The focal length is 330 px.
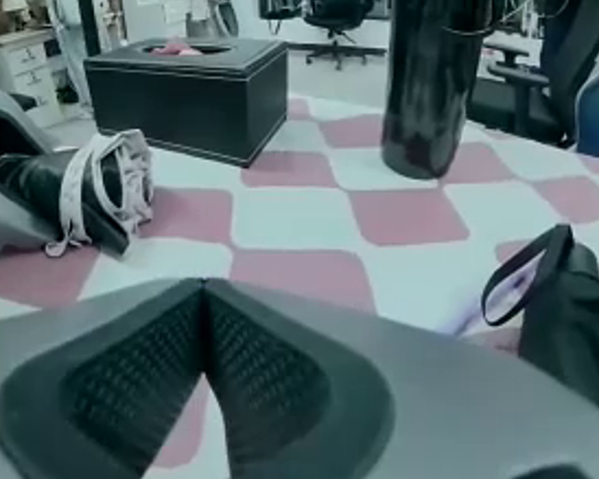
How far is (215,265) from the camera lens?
0.215m

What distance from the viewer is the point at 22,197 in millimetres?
175

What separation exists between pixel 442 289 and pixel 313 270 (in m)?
0.080

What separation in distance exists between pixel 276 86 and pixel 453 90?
169 mm

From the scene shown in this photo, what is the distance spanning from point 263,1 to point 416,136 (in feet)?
14.069

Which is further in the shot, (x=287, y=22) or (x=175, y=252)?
(x=287, y=22)

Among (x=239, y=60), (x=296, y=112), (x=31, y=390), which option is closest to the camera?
(x=31, y=390)

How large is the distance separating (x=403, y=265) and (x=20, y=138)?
0.289m

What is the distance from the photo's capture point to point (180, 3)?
9.513 ft

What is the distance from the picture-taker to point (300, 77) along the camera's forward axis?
284.2cm

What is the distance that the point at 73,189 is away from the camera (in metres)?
0.177

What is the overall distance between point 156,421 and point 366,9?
153.00 inches

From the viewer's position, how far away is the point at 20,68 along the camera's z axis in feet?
5.202

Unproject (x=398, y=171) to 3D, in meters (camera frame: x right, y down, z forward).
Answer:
(0.091, -0.057, 0.303)

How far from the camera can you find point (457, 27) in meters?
0.205

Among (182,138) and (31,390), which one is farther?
(182,138)

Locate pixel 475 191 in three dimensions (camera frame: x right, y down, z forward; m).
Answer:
(0.155, -0.034, 0.289)

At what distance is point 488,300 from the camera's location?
0.205m

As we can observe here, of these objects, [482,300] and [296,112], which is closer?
[482,300]

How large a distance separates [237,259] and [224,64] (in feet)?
0.532

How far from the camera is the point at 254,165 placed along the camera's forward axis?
11.90 inches

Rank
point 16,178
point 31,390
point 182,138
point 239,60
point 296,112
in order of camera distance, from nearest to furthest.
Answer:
point 31,390
point 16,178
point 239,60
point 182,138
point 296,112

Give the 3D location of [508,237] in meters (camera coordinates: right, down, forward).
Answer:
(0.156, 0.006, 0.248)
